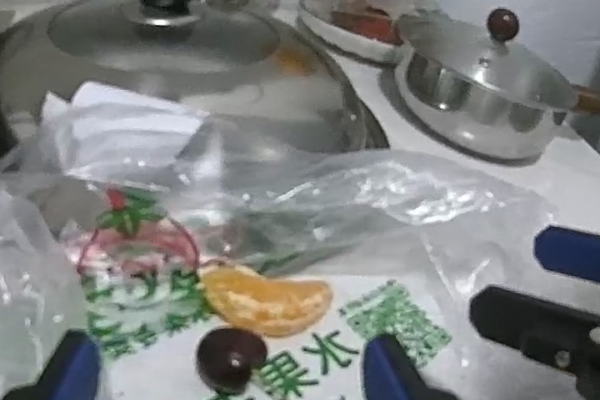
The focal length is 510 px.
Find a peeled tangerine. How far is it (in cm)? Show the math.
Position in the image: (263, 306)
Endpoints: (204, 292), (325, 314)
Size in the image = √((325 − 204)² + (314 − 292)²) = 123 px
Actual size ≈ 5.5 cm
Depth = focal length × actual size / size in the image = 510 × 5.5 / 123 = 22.8 cm
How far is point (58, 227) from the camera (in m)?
0.199
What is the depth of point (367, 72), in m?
0.470
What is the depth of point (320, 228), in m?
0.227
